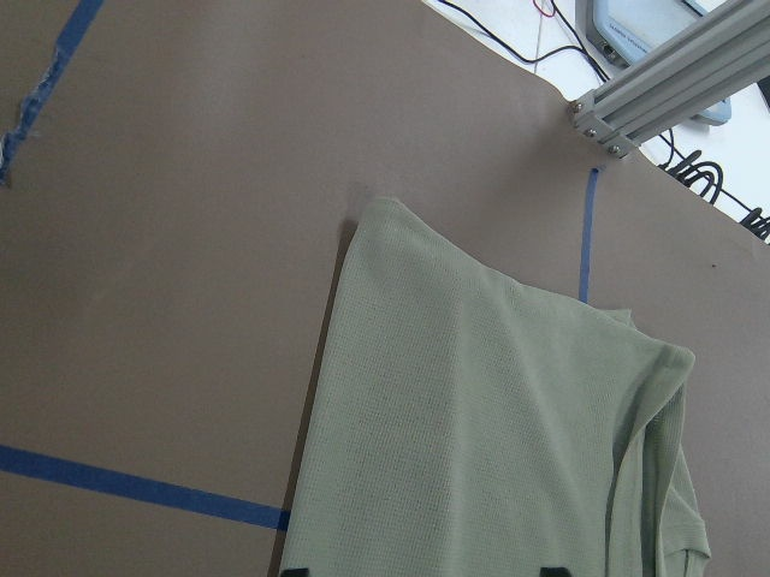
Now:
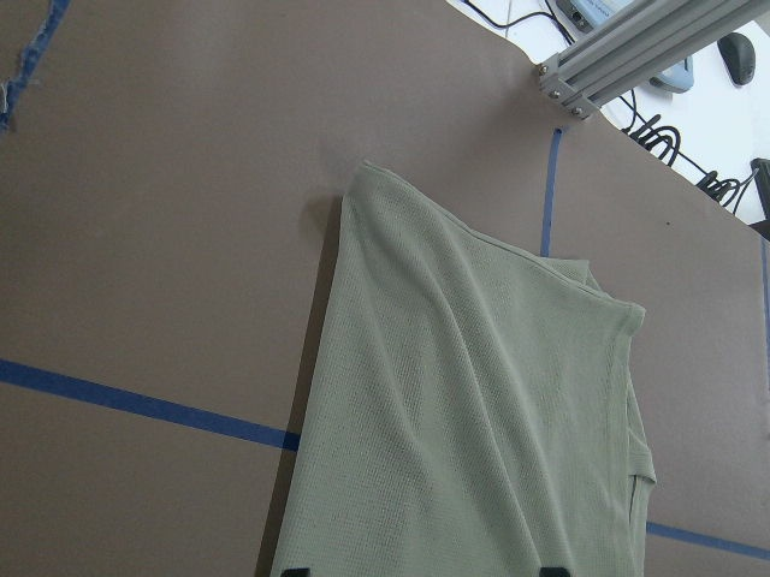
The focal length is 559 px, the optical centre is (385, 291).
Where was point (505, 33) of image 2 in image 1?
[534, 68]
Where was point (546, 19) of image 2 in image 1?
[577, 53]
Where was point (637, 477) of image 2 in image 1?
[689, 552]
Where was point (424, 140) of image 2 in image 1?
[451, 184]
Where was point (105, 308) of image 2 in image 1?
[101, 379]
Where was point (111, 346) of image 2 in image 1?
[106, 422]
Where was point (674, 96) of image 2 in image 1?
[711, 129]
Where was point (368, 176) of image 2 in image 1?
[392, 224]
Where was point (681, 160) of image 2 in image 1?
[724, 197]
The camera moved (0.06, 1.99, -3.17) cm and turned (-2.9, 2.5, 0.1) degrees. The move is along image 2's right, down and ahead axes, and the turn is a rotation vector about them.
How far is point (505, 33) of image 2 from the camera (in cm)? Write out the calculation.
In image 1: (534, 68)
Lens distortion: small
Without the rotation = (534, 68) rotated by (2.9, -2.5, -0.1) degrees = (511, 37)
Disparity in x = 511 - 505 = 6 px, too small to triangulate
Depth ≈ 71.7 cm
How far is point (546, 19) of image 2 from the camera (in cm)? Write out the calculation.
In image 1: (577, 53)
Lens distortion: small
Without the rotation = (577, 53) rotated by (2.9, -2.5, -0.1) degrees = (554, 22)
Disparity in x = 554 - 546 = 8 px, too small to triangulate
Depth ≈ 77.2 cm
